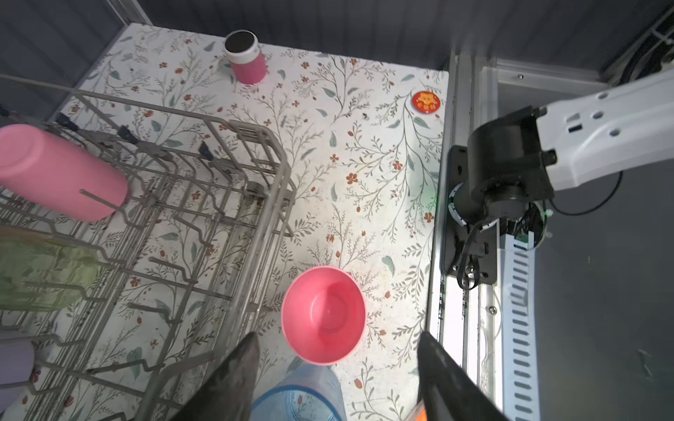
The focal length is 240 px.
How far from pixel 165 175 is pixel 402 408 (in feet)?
1.497

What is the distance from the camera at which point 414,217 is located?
354 mm

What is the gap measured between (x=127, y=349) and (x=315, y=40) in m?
0.598

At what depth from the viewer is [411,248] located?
33.8cm

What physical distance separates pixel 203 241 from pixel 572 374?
0.501 meters

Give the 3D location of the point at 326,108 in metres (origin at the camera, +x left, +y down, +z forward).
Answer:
(0.019, -0.174, 0.430)

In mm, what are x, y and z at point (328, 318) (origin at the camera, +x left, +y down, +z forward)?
(12, 132, 309)

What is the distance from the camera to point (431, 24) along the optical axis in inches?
17.14

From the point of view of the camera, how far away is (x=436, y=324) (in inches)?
11.98

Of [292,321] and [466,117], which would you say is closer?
[292,321]

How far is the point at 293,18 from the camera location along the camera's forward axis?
0.485m

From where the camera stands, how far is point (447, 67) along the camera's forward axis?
470mm

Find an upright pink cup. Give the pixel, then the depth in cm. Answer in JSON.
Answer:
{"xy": [324, 315], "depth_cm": 31.1}

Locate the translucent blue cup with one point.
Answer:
(298, 397)

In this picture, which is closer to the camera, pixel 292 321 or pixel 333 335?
pixel 292 321

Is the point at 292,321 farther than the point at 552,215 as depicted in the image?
No

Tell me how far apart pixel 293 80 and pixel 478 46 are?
359mm

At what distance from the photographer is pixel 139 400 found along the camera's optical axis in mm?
283

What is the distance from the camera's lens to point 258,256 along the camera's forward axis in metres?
0.196
